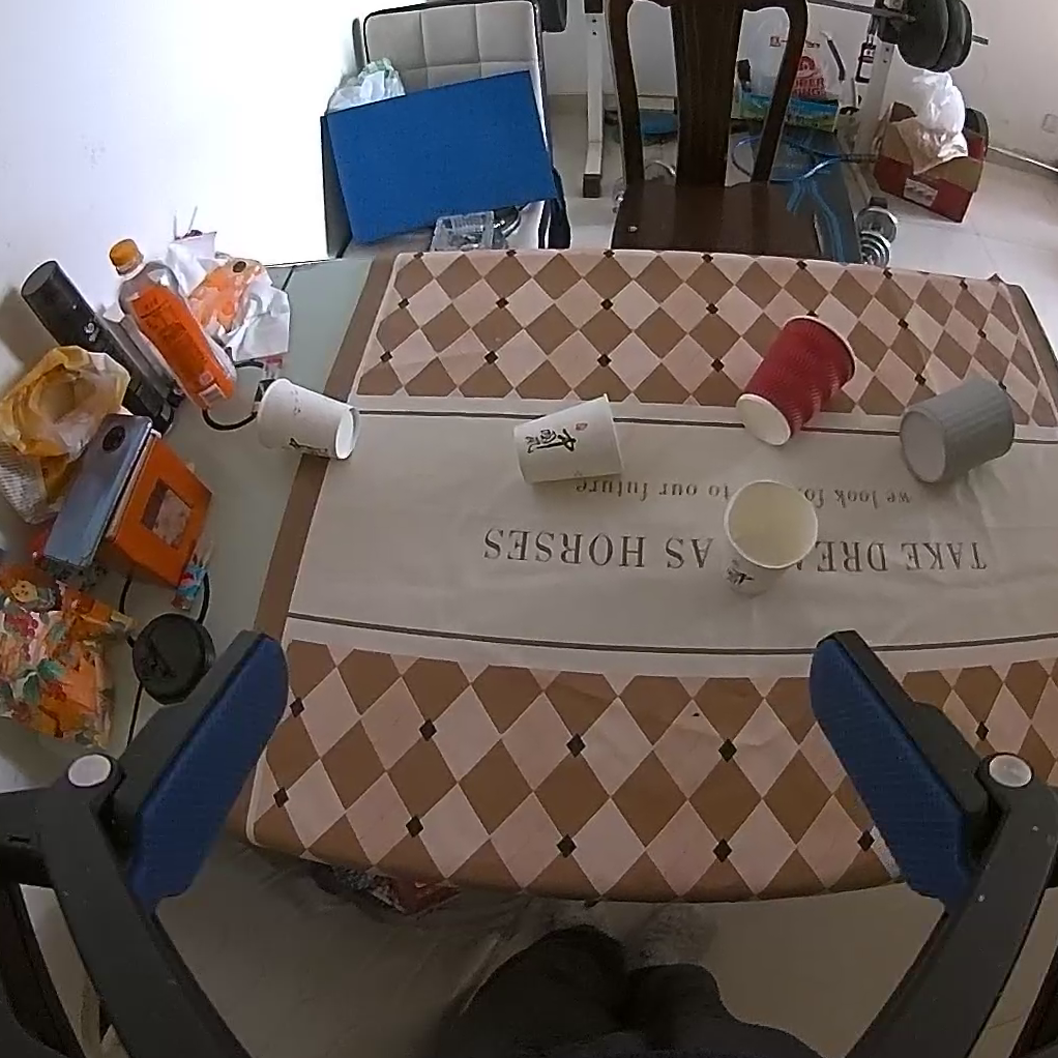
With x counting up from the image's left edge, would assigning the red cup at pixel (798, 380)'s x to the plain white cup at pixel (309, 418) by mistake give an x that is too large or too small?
too large

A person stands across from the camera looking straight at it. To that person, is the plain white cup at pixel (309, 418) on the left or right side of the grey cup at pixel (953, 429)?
right

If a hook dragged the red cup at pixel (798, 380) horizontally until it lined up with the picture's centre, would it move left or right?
left

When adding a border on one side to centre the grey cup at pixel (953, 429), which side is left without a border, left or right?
left

